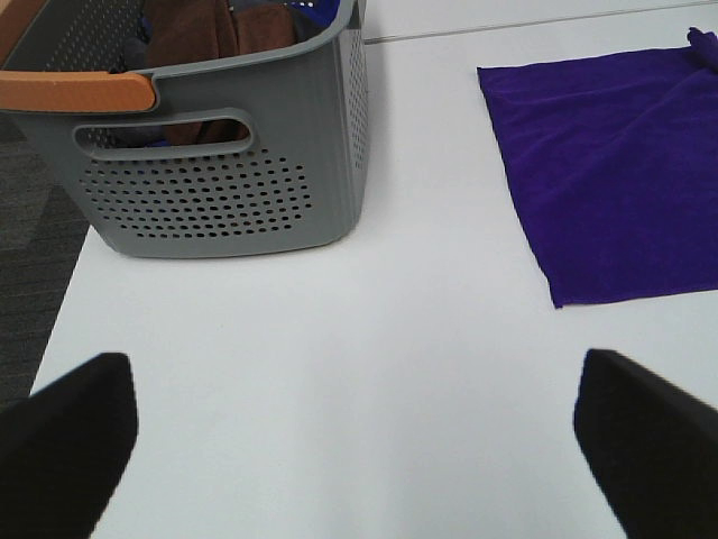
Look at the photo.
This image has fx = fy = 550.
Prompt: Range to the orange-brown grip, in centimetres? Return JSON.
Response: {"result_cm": 33.4}

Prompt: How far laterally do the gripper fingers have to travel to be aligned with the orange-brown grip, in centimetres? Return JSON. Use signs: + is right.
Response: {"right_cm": -16.6}

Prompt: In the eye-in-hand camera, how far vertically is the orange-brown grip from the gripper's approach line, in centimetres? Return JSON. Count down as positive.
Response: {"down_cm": -4.0}

